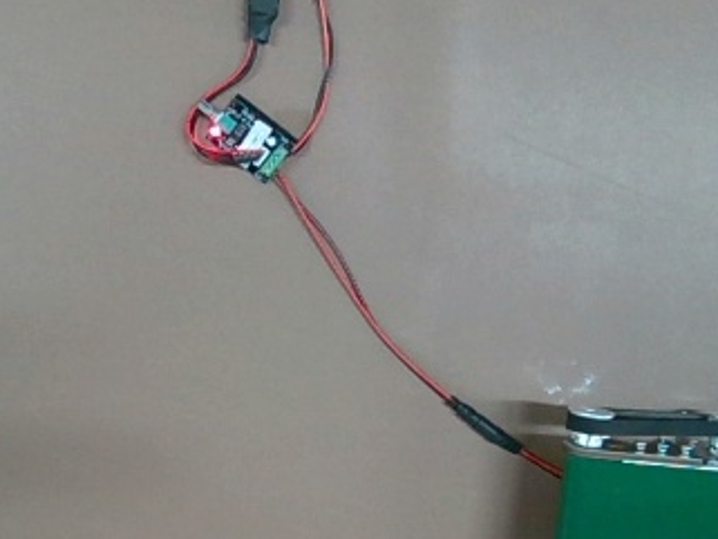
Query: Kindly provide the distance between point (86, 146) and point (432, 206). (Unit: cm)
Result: The distance is about 22.9 cm.
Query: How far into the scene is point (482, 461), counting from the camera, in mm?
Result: Its depth is about 598 mm.
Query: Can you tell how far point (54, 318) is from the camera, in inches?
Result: Maybe 21.9 in.
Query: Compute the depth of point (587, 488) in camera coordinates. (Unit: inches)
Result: It's 21.2 in away.
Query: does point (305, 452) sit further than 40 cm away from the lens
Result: yes
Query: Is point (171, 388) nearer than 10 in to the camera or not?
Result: no
